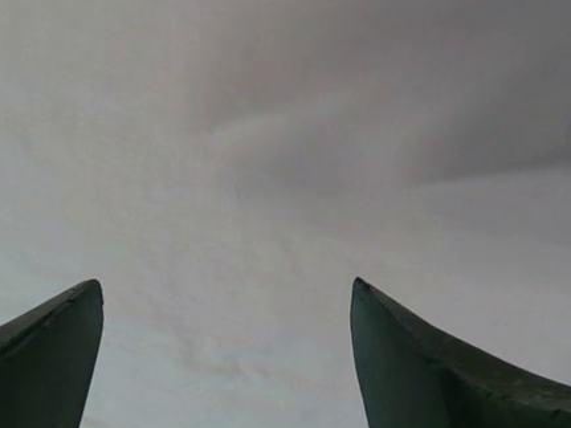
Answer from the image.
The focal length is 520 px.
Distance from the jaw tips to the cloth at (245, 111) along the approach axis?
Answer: 58 millimetres
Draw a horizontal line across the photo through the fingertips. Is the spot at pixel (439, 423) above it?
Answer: No
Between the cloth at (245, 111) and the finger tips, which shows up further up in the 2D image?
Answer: The cloth at (245, 111)
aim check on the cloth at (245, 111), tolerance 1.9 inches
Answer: Yes
